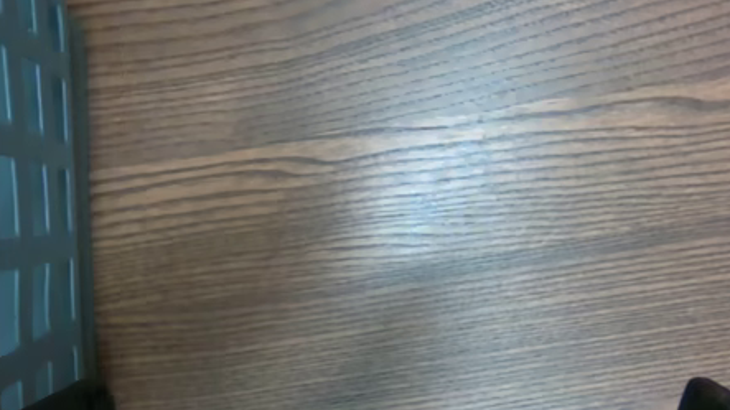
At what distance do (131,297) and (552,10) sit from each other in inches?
10.07

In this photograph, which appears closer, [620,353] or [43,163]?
[43,163]

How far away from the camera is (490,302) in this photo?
0.27 m

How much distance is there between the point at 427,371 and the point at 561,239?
0.314 ft

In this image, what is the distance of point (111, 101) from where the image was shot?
0.27 m

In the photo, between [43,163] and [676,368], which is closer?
[43,163]

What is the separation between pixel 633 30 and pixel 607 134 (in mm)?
56

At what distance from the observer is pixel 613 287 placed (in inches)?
10.63

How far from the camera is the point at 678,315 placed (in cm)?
27.0

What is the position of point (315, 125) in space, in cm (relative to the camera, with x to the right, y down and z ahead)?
(-2.4, -3.9, 26.8)

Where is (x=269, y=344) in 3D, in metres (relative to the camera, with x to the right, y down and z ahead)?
(-0.047, 0.070, 0.267)

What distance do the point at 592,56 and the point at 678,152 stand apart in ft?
0.22

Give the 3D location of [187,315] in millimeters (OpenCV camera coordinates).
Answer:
(-88, 55, 266)

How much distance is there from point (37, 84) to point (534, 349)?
0.25 metres

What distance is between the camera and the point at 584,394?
269mm

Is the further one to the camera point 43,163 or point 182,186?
point 182,186

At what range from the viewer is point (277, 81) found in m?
0.27

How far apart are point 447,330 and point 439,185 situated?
0.07m

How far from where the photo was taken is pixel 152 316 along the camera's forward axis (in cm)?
26.6

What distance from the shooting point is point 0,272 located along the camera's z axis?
17.6 centimetres

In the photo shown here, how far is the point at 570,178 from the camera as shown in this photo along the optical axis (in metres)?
0.27
